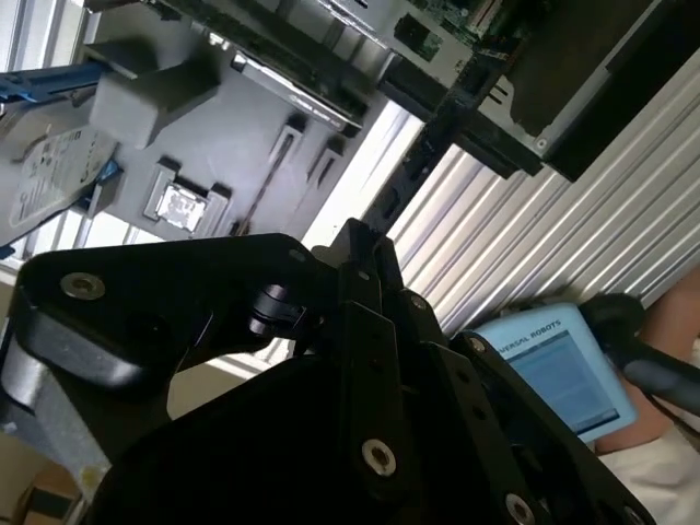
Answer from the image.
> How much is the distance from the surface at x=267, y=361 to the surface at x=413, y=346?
40.6 centimetres
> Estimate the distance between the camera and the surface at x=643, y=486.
60.3 centimetres
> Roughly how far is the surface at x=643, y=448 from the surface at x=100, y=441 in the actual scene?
74.6 centimetres
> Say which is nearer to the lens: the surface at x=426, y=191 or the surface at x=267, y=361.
the surface at x=426, y=191
